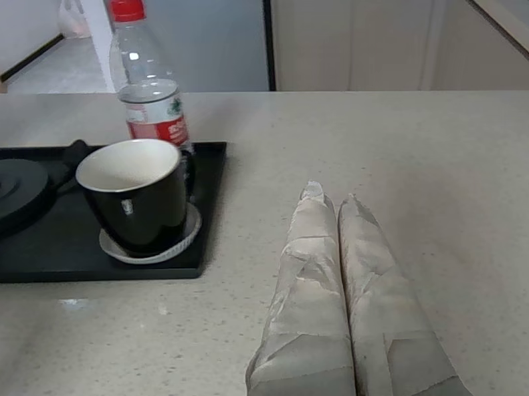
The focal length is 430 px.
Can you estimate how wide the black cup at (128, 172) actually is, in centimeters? 8.7
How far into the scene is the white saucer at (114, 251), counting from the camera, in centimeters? 42.5
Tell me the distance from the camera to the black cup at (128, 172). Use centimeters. 42.1
